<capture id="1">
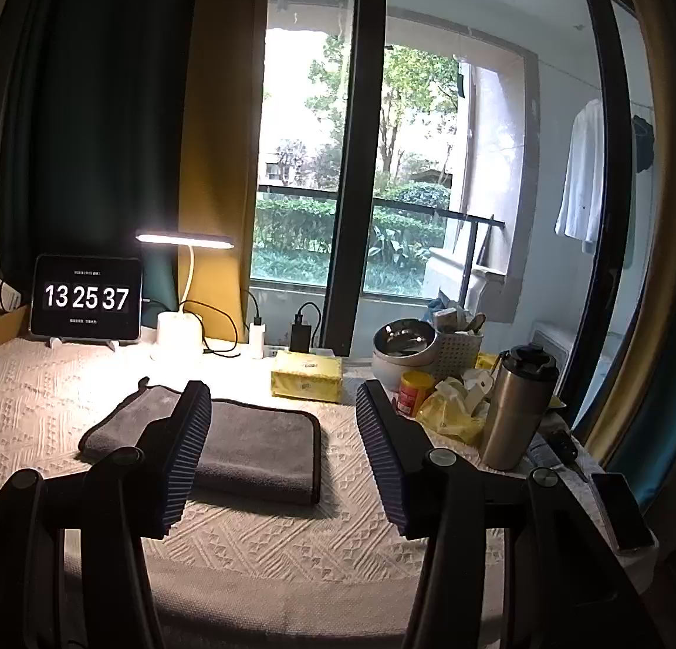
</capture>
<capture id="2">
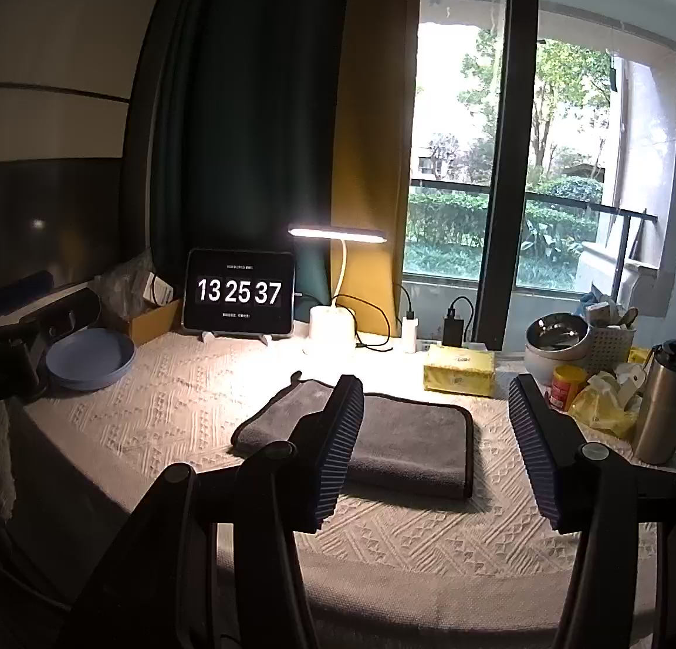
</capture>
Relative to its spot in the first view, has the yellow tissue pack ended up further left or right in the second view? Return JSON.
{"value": "right"}
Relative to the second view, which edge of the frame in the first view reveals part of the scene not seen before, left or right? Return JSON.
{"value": "right"}
